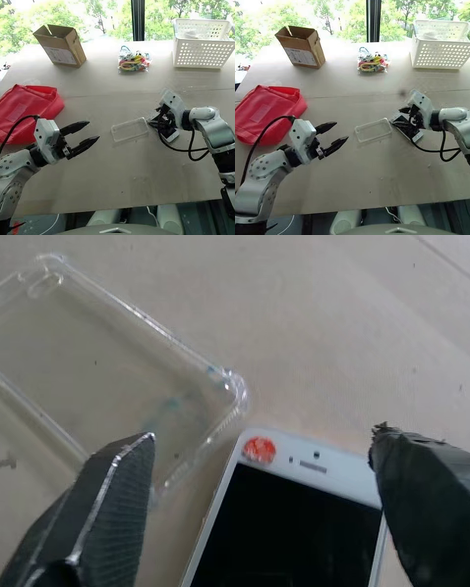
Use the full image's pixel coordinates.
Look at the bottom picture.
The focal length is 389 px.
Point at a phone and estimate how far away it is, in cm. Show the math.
Pixel: (289, 561)
Opposite edges: (198, 535), (380, 566)
Span in pixels = √((380 - 198)² + (566 - 535)²) = 185 px
Real span ≈ 5.9 cm
Depth = focal length × real span / span in pixels = 389 × 5.9 / 185 = 12.4 cm
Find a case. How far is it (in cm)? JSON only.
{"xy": [93, 357], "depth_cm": 16.5}
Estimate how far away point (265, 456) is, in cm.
13.9
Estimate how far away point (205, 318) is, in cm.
17.2
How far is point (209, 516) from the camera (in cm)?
12.9
